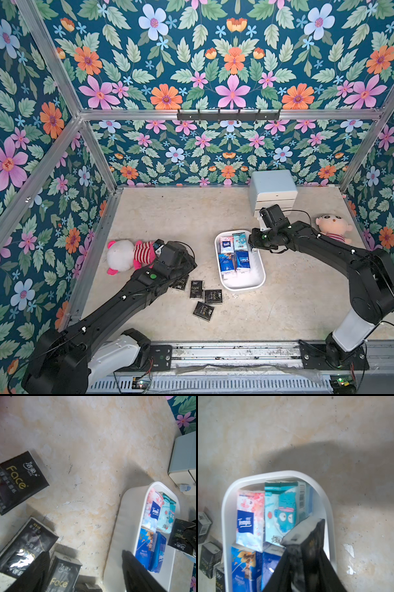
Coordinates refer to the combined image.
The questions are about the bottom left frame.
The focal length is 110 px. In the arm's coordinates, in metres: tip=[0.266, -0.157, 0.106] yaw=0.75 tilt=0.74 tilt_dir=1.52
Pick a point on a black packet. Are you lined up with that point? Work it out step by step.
Black packet: pixel (64, 572)
Spot straight below the gripper: (55, 529)
Error right in the picture ≈ 0.005 m
Error up in the picture ≈ -0.053 m
Picture right, in the arm's axes = (cos(yaw), sin(yaw)) = (cos(0.75), sin(0.75)) = (0.732, 0.682)
Picture up, in the arm's axes = (-sin(yaw), cos(yaw)) = (-0.682, 0.732)
Move = error right × picture right + error up × picture up = 0.005 × (0.732, 0.682) + (-0.053) × (-0.682, 0.732) = (0.040, -0.035) m
Target = tip + move = (0.266, -0.157) + (0.040, -0.035) = (0.306, -0.192) m
Length of the move = √(0.040² + (-0.035)²) = 0.053 m
Lined up (within 0.02 m)? 0.053 ≥ 0.02, so no
